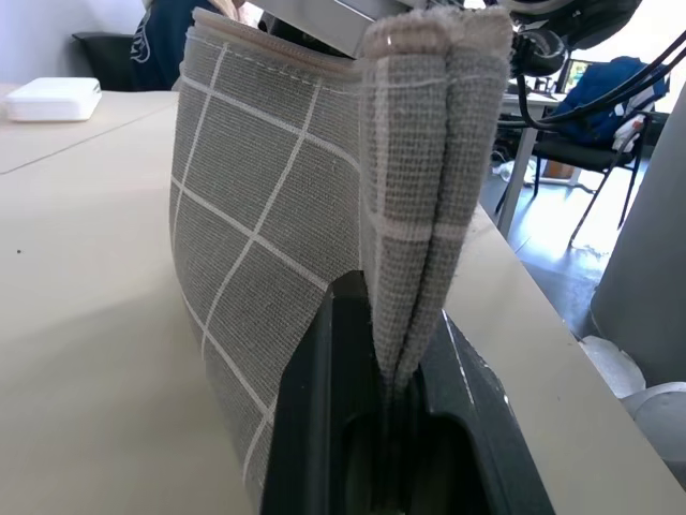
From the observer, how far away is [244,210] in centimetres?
13.0

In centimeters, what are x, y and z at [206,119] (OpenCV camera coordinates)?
(-4.7, -4.8, 14.5)

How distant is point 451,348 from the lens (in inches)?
2.55

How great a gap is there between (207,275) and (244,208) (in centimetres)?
2.6

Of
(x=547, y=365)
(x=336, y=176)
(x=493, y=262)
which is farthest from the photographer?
(x=493, y=262)

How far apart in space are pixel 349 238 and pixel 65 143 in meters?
0.454

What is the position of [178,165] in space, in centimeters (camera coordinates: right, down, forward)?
(-6.1, -3.5, 15.9)

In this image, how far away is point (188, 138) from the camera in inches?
6.07

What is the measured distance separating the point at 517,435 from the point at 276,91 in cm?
10.8

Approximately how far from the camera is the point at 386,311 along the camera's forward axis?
6.0cm

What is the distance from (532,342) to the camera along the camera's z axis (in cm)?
20.4

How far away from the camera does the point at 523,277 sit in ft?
0.848

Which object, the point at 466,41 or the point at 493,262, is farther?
the point at 493,262

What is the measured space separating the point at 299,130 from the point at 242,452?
8.9cm

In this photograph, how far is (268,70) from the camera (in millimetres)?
125

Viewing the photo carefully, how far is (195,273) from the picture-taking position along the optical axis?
143 mm

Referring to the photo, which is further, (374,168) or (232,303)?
(232,303)

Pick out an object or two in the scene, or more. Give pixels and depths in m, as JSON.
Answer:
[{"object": "grey plaid pouch", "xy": [269, 215], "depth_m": 0.122}]
